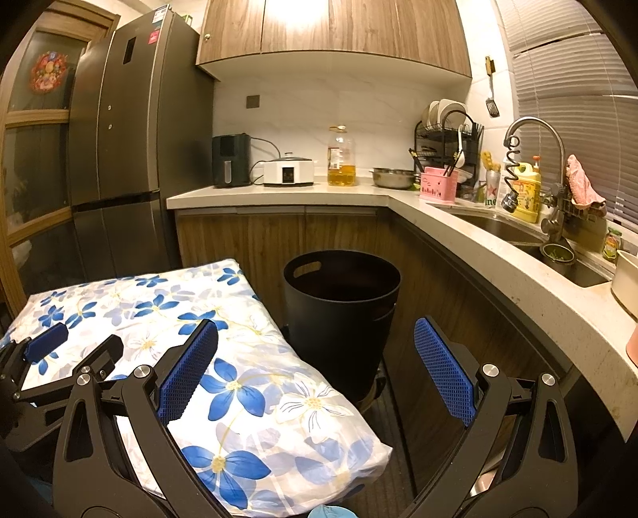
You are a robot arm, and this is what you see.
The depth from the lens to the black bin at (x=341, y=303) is 346 mm.
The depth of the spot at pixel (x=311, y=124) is 1327 mm.
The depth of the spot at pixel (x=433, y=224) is 531 mm.
